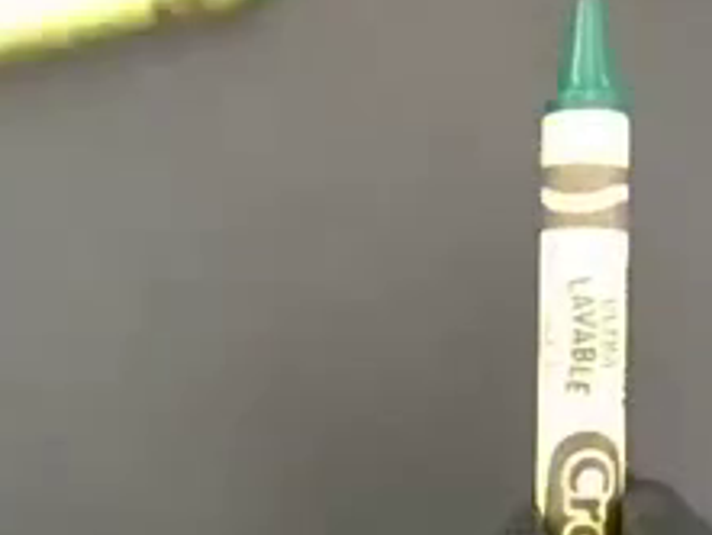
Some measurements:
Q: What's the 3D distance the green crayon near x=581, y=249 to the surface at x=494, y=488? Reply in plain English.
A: They're about 4.5 centimeters apart.
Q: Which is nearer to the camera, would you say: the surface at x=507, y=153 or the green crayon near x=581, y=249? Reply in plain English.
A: Looks like the green crayon near x=581, y=249.
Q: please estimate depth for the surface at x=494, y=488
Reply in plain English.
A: Somewhere near 13.1 centimeters.
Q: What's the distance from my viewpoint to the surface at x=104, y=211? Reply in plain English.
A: Looks like 13.4 centimeters.
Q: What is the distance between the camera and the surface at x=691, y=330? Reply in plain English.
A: Somewhere near 13.4 centimeters.
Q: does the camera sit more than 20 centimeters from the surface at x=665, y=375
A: No.
